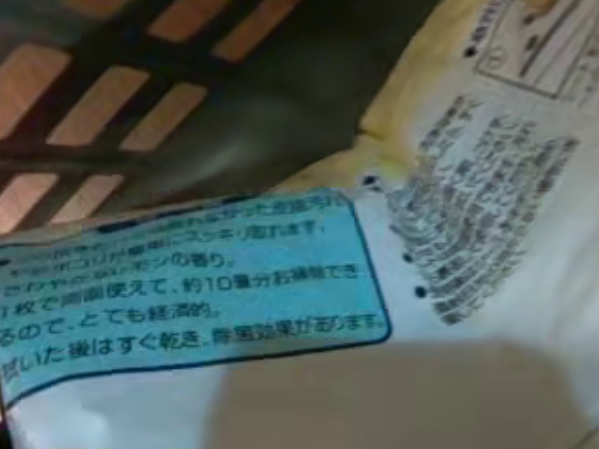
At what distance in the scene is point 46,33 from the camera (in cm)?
12.4

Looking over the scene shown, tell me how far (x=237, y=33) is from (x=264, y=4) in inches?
0.39

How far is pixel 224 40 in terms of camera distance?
0.523 feet

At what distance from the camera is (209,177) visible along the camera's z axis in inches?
7.79

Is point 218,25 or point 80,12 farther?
point 218,25

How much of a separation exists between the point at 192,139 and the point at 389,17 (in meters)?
0.068

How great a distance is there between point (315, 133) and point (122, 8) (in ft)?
0.229

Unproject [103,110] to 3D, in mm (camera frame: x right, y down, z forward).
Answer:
(-47, -28, 155)

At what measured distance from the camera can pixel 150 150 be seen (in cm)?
18.3

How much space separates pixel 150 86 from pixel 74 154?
27 mm

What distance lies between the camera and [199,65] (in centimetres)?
16.2

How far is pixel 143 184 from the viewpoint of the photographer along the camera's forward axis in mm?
198

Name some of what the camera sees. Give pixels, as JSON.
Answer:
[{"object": "packet", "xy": [544, 264]}]

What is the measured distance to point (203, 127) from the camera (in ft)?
0.609

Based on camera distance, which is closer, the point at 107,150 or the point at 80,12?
the point at 80,12

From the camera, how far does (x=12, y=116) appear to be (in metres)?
0.137

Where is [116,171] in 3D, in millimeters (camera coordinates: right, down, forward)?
(-52, -15, 183)
